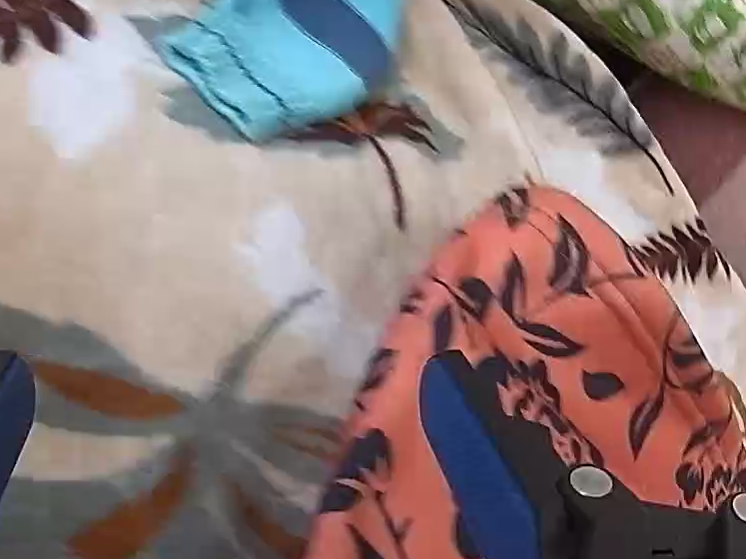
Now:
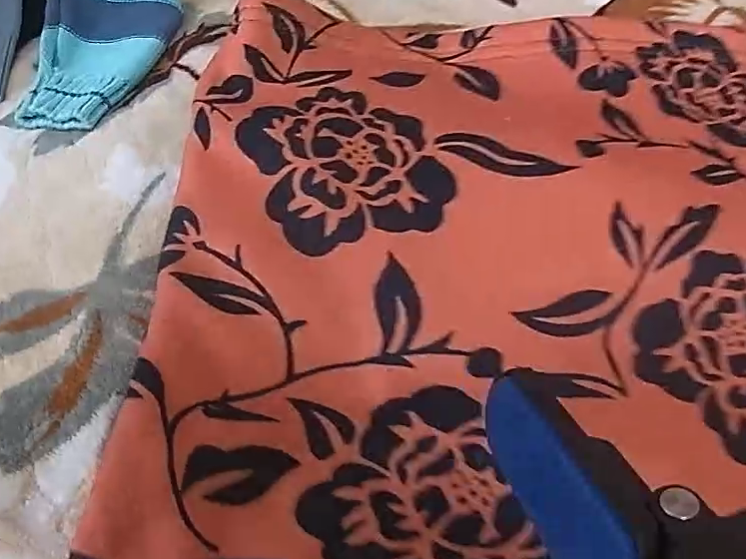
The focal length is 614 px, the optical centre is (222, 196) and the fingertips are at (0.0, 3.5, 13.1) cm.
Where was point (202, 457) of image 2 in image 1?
out of view
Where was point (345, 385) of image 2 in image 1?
out of view
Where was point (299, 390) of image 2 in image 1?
out of view
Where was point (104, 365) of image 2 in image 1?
[176, 540]
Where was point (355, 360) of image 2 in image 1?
out of view
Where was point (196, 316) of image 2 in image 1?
out of view
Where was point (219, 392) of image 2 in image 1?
out of view
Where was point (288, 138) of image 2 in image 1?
[509, 409]
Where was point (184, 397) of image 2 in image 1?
out of view
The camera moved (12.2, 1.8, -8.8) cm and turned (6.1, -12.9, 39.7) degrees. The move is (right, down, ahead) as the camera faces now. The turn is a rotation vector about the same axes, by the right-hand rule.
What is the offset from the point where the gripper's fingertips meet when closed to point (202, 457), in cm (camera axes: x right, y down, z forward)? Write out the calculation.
Same point in image 1: out of view, so can't triangulate
Depth by eye ≈ 14.6 cm
Right of the camera ≈ -0.5 cm
Down from the camera ≈ 6.6 cm
Offset = (right, down, depth) - fingertips = (-0.5, 6.6, 14.6) - (0.0, 3.5, 13.1) = (-0.5, 3.1, 1.5) cm
Would the fingertips close on that exact spot? no
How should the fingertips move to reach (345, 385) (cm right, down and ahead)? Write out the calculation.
Same point in image 1: out of view, so can't triangulate
Depth by eye ≈ 17.1 cm
Right of the camera ≈ 3.6 cm
Down from the camera ≈ 5.5 cm
Offset = (right, down, depth) - fingertips = (3.6, 5.5, 17.1) - (0.0, 3.5, 13.1) = (3.6, 2.0, 4.0) cm
Would the fingertips close on that exact spot? no
